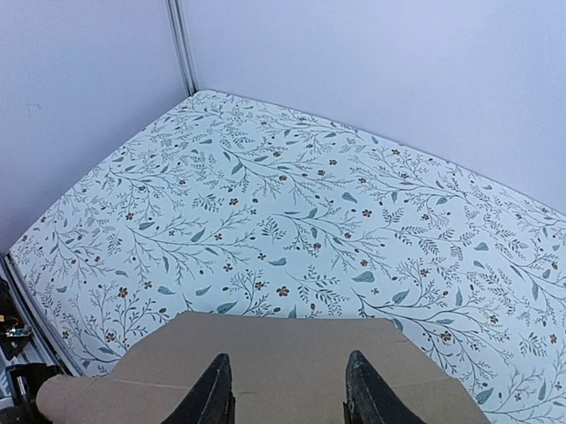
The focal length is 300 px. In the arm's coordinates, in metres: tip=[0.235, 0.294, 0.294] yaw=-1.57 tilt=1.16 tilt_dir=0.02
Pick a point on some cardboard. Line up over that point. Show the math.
Cardboard: pixel (287, 361)
Where the gripper would land: (301, 411)
Error right in the picture ≈ -0.010 m
Error up in the picture ≈ 0.047 m
Picture right, in the arm's axes = (cos(yaw), sin(yaw)) = (cos(-1.57), sin(-1.57)) = (0.001, -1.000)
Picture up, in the arm's axes = (-sin(yaw), cos(yaw)) = (1.000, 0.001)
Move = error right · picture right + error up · picture up = -0.010 · (0.001, -1.000) + 0.047 · (1.000, 0.001) = (0.047, 0.010) m
Goal = tip + move = (0.235, 0.294) + (0.047, 0.010) = (0.282, 0.304) m
Length of the move = √(0.047² + 0.010²) = 0.048 m
Lined up to begin with (within 0.02 m)? 0.048 ≥ 0.02, so no
